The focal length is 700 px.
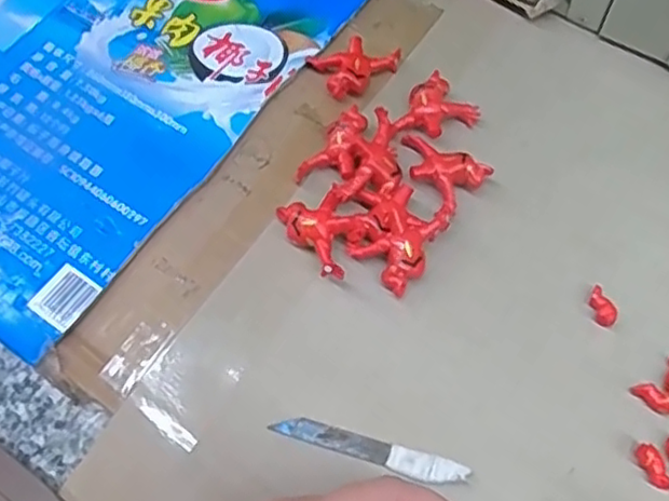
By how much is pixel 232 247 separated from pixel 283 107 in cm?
8.5

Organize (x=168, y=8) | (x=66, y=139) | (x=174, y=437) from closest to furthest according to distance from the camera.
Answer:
(x=174, y=437) → (x=66, y=139) → (x=168, y=8)

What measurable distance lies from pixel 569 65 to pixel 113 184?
0.251m

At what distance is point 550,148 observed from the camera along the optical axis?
0.362m

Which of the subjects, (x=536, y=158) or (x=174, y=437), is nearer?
(x=174, y=437)

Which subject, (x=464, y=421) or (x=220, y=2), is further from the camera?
(x=220, y=2)

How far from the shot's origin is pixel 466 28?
0.396 metres

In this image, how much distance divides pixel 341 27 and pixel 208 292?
171 mm

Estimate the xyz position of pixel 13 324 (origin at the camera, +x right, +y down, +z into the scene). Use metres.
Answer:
(-0.145, 0.033, 0.319)

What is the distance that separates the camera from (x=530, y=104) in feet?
1.231

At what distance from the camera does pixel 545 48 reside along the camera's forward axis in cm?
39.0

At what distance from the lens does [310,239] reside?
12.80 inches

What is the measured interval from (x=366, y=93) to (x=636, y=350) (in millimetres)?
184

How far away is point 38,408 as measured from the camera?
31.5 centimetres

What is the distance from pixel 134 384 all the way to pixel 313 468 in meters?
0.088

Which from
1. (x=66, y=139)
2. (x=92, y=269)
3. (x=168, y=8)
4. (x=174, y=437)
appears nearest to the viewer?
(x=174, y=437)

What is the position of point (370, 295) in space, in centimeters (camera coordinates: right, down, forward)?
(1.7, 2.1, 32.4)

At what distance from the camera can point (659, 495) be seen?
0.283m

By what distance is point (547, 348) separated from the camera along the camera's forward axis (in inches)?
12.34

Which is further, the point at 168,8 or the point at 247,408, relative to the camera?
the point at 168,8

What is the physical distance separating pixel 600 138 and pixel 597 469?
0.168 meters

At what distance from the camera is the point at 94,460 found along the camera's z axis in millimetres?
301

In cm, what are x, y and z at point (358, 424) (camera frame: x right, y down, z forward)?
(1.0, 7.3, 29.7)
